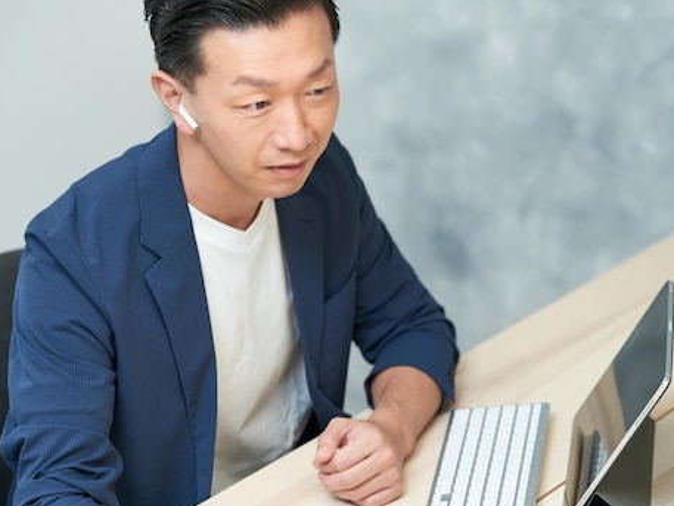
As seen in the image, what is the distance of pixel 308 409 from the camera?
75.3 inches

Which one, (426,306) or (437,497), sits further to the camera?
(426,306)

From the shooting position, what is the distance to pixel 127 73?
3325mm

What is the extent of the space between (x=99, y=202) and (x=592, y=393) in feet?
2.25

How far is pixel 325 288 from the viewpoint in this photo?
6.01 ft

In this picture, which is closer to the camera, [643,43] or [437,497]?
[437,497]

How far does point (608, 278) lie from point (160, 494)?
2.68ft

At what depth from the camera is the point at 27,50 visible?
307 centimetres

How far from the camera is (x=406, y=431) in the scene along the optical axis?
1.59 m

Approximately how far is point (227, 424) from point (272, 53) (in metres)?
0.60

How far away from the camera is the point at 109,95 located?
10.8ft

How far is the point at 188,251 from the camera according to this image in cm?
164

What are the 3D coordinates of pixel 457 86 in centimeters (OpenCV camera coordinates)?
(29, -41, 297)

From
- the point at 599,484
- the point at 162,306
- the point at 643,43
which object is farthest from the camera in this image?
the point at 643,43

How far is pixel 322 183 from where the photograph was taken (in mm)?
1836

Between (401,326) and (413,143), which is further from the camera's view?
(413,143)

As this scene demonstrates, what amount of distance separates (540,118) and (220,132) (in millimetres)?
1488

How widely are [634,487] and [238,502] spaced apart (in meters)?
0.47

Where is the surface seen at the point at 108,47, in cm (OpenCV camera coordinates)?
(-61, -54, 327)

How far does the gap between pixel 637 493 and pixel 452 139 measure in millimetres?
1722

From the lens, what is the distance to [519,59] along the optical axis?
2.84 metres

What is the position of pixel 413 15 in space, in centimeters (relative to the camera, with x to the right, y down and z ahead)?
(19, -58, 298)

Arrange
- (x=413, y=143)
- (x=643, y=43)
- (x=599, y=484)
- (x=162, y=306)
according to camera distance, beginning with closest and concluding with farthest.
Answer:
(x=599, y=484) → (x=162, y=306) → (x=643, y=43) → (x=413, y=143)
